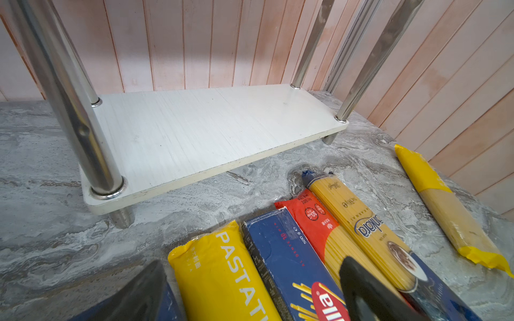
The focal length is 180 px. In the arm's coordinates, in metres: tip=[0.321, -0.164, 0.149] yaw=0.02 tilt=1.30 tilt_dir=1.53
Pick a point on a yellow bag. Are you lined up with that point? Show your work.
Yellow bag: at (223, 292)
Where the gripper would land if lowered straight down: (226, 314)
Error right in the picture ≈ -0.005 m
Error up in the picture ≈ 0.016 m
Picture right, in the arm's axes = (cos(yaw), sin(yaw)) = (cos(0.02), sin(0.02)) = (1.000, 0.020)
Picture up, in the arm's axes = (-sin(yaw), cos(yaw)) = (-0.020, 1.000)
Move = error right × picture right + error up × picture up = -0.005 × (1.000, 0.020) + 0.016 × (-0.020, 1.000) = (-0.005, 0.016) m
Goal = tip + move = (0.321, -0.164) + (-0.005, 0.016) = (0.316, -0.148) m
Length of the move = √((-0.005)² + 0.016²) = 0.017 m
Lined up (within 0.02 m)? 0.017 < 0.02, so yes
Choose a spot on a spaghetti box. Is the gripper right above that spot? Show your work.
Spaghetti box: at (306, 293)
Where the gripper would land if lowered straight down: (226, 314)
Error right in the picture ≈ 0.079 m
Error up in the picture ≈ 0.017 m
Picture right, in the arm's axes = (cos(yaw), sin(yaw)) = (cos(0.02), sin(0.02)) = (1.000, 0.020)
Picture up, in the arm's axes = (-sin(yaw), cos(yaw)) = (-0.020, 1.000)
Move = error right × picture right + error up × picture up = 0.079 × (1.000, 0.020) + 0.017 × (-0.020, 1.000) = (0.079, 0.019) m
Goal = tip + move = (0.321, -0.164) + (0.079, 0.019) = (0.400, -0.145) m
Length of the move = √(0.079² + 0.019²) = 0.081 m
Lined up (within 0.02 m)? 0.081 ≥ 0.02, so no
